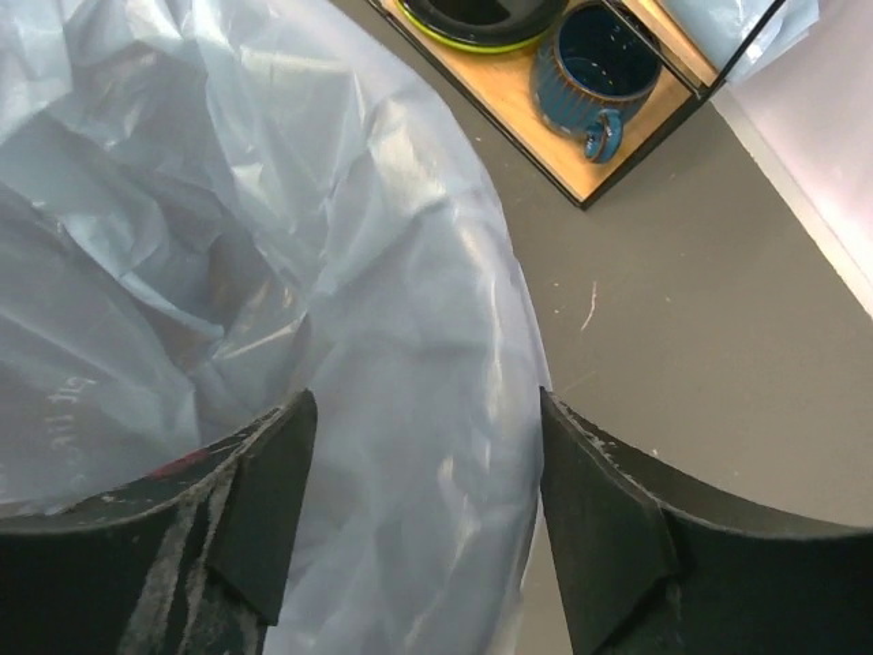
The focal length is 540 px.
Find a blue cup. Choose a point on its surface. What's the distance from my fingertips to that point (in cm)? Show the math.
Where the fingertips would meet: at (423, 404), depth ~ 14.9 cm
Blue cup: at (595, 74), depth ~ 37.0 cm
Ahead = object depth - fingertip depth = 37.0 - 14.9 = 22.1 cm
Right of the fingertips ~ 11.4 cm
Down from the fingertips ~ -20.0 cm
Total distance = sqrt(ahead**2 + right**2 + down**2) = sqrt(22.1**2 + 11.4**2 + (-20.0)**2) = 31.9 cm
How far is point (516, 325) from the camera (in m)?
0.131
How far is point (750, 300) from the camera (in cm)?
43.3
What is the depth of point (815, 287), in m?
0.443
